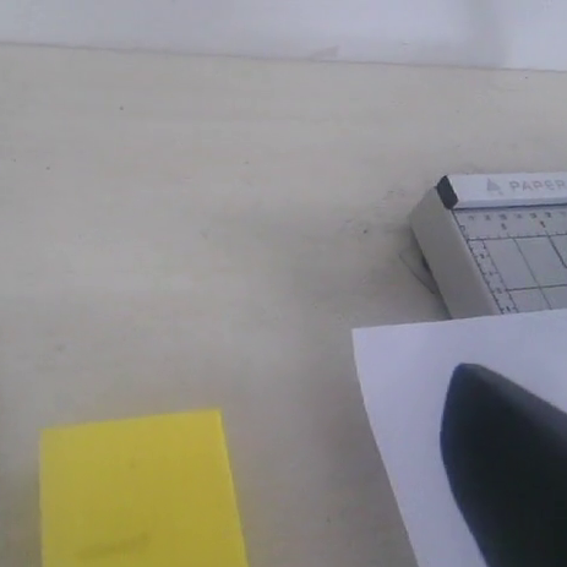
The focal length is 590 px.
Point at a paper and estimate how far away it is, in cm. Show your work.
Location: (140, 505)
Edge pixels: (42, 504), (234, 499)
Size in pixels = sqrt((234 - 42)^2 + (504 - 499)^2) = 192 px
Physical size ≈ 6.1 cm
Depth = focal length * physical size / size in pixels = 590 * 6.1 / 192 = 18.7 cm
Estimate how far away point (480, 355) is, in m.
0.273
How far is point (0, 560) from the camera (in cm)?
22.5
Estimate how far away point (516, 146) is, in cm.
41.8
